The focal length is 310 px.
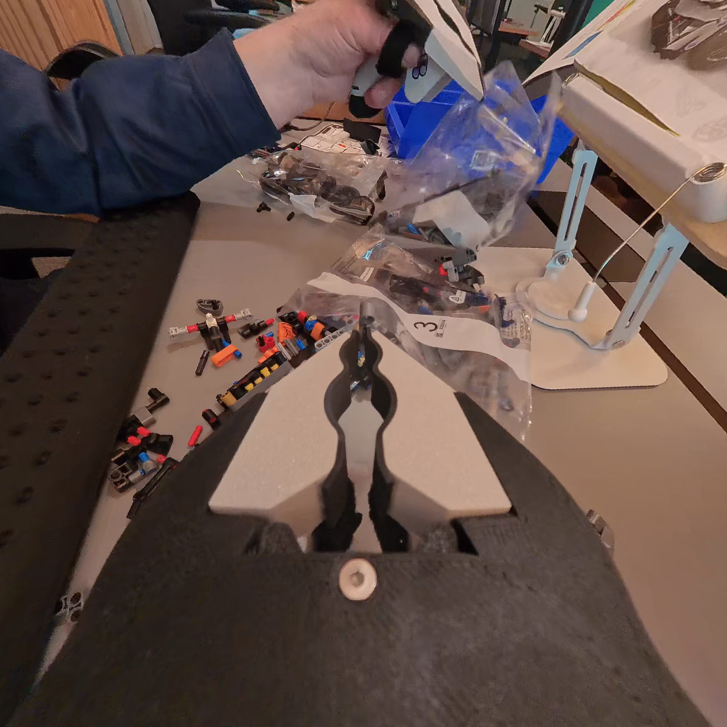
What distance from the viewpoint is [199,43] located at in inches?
39.75

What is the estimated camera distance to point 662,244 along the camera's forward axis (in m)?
0.222

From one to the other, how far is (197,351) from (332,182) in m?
0.311

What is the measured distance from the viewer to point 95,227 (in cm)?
33.7

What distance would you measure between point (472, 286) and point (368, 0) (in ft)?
0.879

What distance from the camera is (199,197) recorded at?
43.3 centimetres

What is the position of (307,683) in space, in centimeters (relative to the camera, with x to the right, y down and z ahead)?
(-0.7, 4.0, 4.0)

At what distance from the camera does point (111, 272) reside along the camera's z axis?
292 millimetres

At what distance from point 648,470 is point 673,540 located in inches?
2.02

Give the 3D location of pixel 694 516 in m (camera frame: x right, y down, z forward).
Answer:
(0.246, 0.114, 0.235)

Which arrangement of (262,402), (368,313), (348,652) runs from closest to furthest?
(348,652) < (262,402) < (368,313)

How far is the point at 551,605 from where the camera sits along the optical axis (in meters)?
0.047

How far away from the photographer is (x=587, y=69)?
0.264 m

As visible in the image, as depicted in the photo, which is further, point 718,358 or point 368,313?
point 718,358

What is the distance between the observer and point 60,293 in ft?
0.895

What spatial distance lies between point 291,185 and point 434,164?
0.671ft

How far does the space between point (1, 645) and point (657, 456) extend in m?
0.430

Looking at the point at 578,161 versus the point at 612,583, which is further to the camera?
the point at 578,161

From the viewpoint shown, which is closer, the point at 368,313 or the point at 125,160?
the point at 368,313

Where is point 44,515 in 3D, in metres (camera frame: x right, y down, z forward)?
(-0.177, 0.084, 0.173)

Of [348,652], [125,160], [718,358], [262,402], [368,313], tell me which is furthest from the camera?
[718,358]

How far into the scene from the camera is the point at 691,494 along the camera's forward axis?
0.245 metres

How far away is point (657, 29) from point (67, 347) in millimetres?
502
